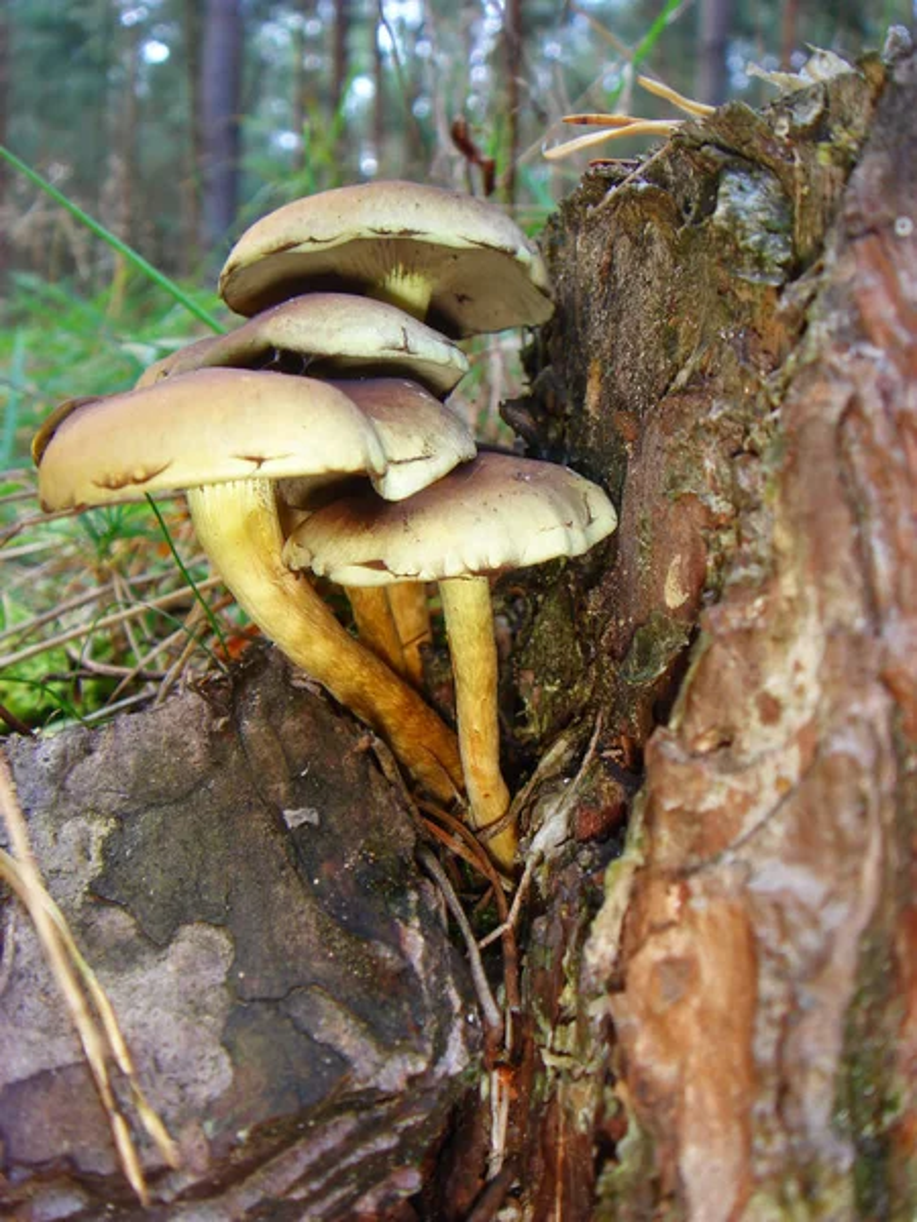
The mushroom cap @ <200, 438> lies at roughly 148mm from the camera.
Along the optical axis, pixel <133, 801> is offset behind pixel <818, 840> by 45mm.
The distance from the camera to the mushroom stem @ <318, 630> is 196mm.
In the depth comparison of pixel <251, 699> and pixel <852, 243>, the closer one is pixel <852, 243>.
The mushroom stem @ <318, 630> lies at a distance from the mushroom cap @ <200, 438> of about 56mm.
